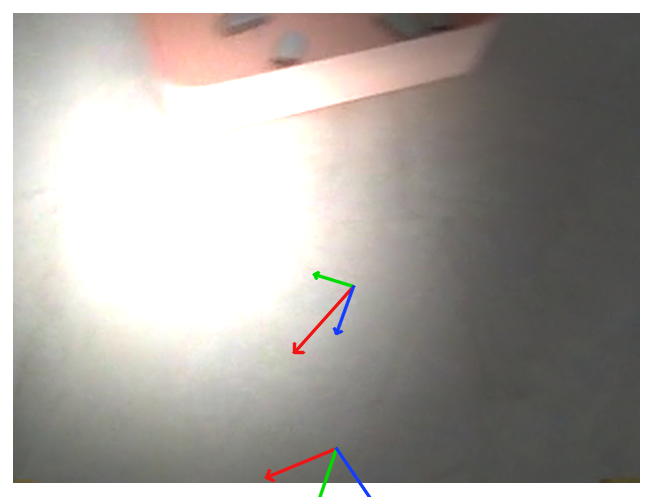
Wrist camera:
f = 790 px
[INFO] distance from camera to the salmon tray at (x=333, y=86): 39.4 centimeters.
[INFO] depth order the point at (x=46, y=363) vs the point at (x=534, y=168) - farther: The point at (x=534, y=168).
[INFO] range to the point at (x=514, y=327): 35.3 centimeters.
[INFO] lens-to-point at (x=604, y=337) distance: 35.2 centimeters.
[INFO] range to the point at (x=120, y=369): 34.0 centimeters.
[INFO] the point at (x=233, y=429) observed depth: 32.8 centimeters.
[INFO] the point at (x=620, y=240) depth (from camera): 37.7 centimeters.
